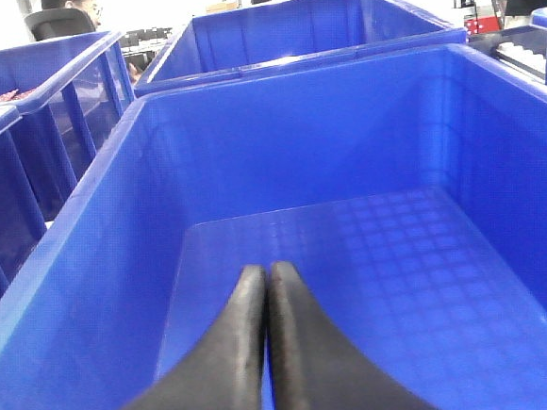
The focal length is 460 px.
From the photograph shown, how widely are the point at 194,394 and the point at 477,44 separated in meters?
1.08

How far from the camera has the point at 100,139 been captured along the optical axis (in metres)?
0.80

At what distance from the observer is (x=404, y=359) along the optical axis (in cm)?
34.7

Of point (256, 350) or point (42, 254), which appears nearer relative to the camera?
point (256, 350)

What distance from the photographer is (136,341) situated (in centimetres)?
34.3

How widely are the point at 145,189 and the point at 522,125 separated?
31.3 centimetres

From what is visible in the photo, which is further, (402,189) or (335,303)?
(402,189)

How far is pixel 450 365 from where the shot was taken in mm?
337

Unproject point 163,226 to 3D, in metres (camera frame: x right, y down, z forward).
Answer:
(-0.108, 0.021, 0.457)

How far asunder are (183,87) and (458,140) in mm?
282

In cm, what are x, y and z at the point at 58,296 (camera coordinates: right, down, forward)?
(-11.5, 4.9, 25.1)

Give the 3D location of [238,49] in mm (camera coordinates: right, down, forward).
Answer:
(-68, -302, 883)

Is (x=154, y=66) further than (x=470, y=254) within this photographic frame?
Yes

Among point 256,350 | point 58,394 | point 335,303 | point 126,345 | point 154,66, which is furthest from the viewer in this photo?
point 154,66

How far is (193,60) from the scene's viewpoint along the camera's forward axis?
2.641 feet

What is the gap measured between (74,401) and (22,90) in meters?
0.87

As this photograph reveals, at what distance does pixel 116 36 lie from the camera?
0.82 meters

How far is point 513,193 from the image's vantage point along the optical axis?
0.38 metres

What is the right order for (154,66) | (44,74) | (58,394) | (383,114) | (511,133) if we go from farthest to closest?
(44,74) → (154,66) → (383,114) → (511,133) → (58,394)

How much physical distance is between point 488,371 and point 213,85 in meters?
0.34

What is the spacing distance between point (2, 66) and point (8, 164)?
50.7 centimetres

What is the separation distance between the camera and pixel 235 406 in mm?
62

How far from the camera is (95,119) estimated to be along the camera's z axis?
0.78 meters
